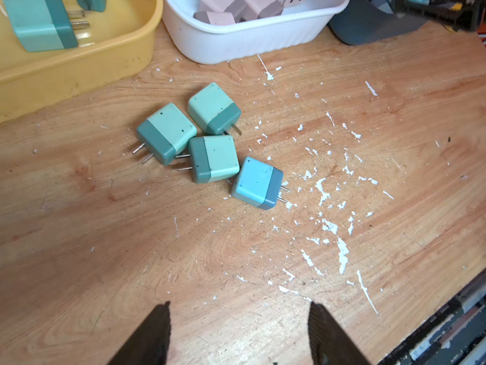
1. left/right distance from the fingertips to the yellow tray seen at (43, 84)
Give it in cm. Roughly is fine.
left: 16 cm
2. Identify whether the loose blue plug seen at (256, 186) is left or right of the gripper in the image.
right
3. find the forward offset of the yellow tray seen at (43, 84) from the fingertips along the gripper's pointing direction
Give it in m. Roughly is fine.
0.14 m
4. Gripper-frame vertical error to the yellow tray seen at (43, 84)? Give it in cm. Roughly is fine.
up: 7 cm
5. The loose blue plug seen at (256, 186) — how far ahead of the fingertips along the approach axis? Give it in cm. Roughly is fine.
15 cm
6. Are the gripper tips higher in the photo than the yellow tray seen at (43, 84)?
no
